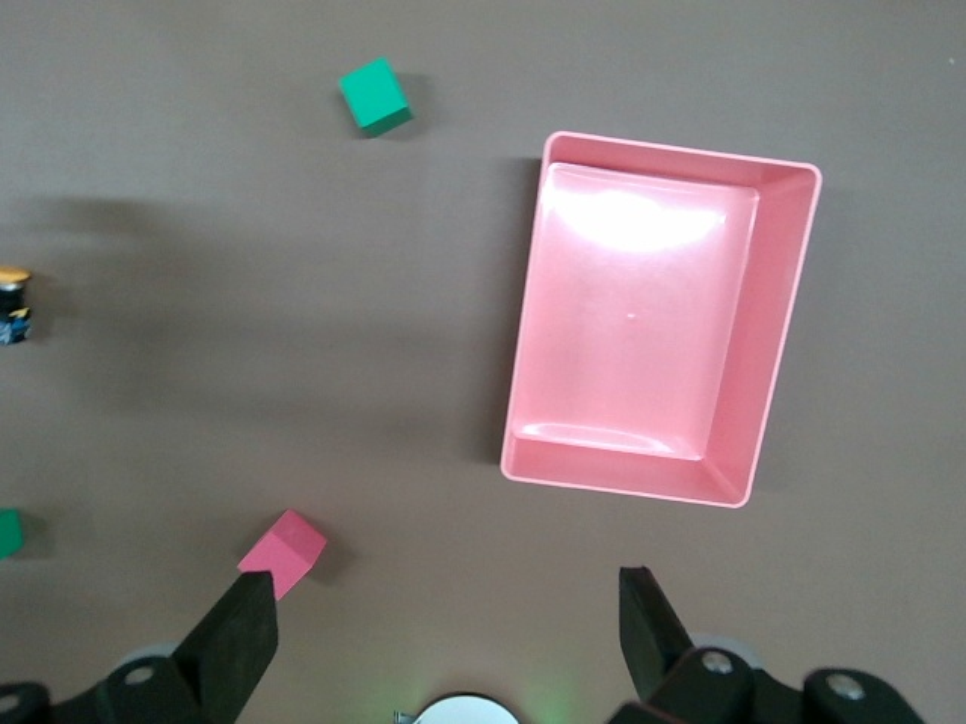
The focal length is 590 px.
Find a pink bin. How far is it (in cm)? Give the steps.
Position in the image: (669, 249)
Edges: (524, 303), (783, 339)
Size in the image = √((783 - 524)² + (339 - 303)²) = 261 px
Physical size ≈ 25.5 cm
Depth = focal length · physical size / size in the image = 590 · 25.5 / 261 = 57.6 cm
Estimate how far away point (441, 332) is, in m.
0.639
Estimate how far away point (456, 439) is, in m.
0.663
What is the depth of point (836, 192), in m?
0.595
